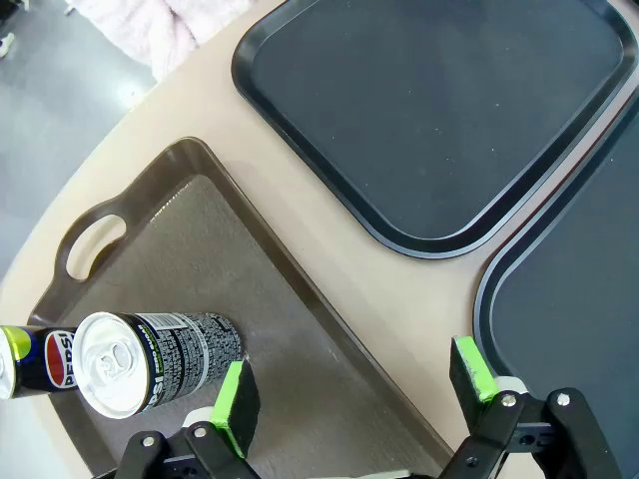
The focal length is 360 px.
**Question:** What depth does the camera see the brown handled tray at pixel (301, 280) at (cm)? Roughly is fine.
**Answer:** 25

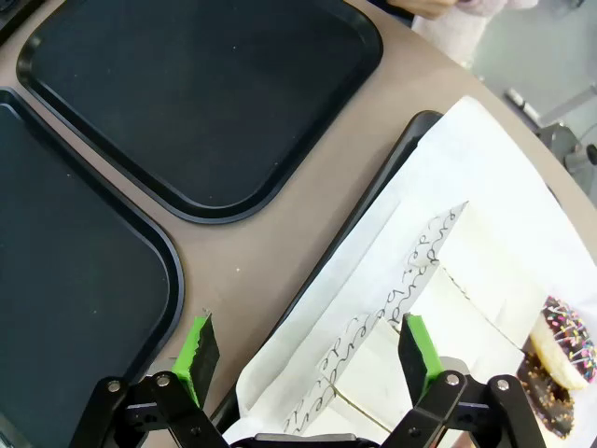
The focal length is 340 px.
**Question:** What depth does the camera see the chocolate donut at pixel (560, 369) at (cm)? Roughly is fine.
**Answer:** 21

